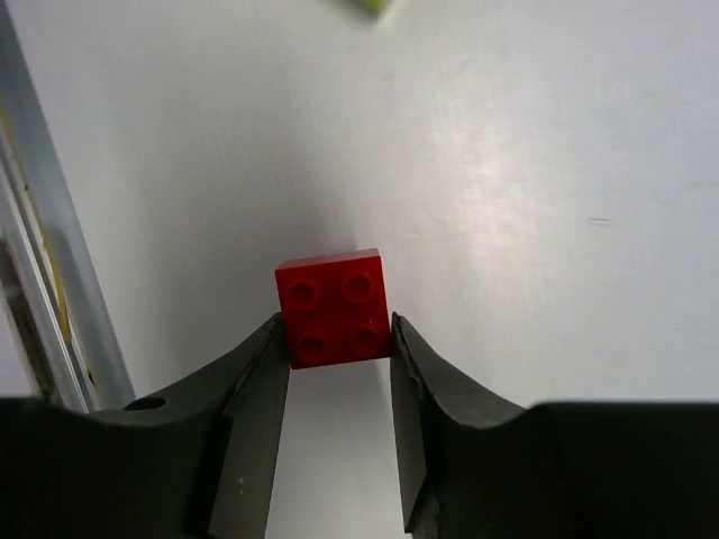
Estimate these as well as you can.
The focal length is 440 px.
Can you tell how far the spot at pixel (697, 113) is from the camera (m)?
0.167 meters
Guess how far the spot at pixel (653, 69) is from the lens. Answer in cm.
16.5 centimeters
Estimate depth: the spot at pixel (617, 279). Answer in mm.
179 millimeters
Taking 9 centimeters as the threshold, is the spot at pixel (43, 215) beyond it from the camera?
yes
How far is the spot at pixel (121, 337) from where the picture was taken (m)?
0.190 meters
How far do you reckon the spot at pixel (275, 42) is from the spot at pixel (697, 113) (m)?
0.164 meters
